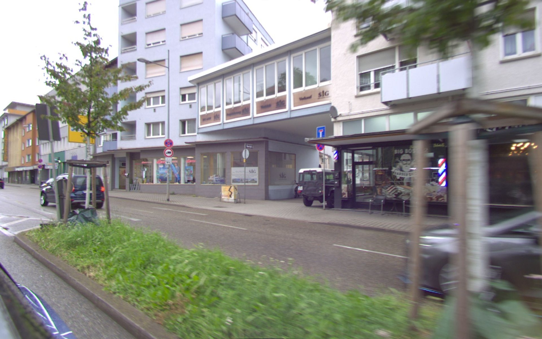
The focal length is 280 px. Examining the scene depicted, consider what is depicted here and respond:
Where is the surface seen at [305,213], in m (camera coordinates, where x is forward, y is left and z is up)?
(12.80, -1.77, -2.01)

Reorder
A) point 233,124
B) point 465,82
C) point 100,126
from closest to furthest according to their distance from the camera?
point 465,82 → point 100,126 → point 233,124

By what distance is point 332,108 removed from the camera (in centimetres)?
1421

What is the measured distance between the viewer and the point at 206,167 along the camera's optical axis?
75.6 ft

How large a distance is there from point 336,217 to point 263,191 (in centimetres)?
862

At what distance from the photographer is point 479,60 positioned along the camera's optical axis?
1.75m

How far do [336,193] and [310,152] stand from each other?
959cm

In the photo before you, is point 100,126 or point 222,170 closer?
point 100,126

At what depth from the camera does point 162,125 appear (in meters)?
25.9

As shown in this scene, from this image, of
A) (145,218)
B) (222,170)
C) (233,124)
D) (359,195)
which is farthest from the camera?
(222,170)

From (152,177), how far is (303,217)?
2372cm

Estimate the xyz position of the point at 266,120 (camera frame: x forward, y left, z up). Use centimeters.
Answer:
(1736, 3, 286)

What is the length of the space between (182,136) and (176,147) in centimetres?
125

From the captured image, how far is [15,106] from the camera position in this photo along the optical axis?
69.2 m

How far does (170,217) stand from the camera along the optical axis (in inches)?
457

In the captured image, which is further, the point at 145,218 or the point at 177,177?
the point at 177,177

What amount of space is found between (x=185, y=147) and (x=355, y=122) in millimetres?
15163

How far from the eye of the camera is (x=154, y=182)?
25.6 metres

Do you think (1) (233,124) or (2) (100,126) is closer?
(2) (100,126)

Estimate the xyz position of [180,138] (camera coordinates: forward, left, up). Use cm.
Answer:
(2452, 754, 250)

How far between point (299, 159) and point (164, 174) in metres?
12.2

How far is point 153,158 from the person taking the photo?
1009 inches

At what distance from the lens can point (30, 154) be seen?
50.7 meters
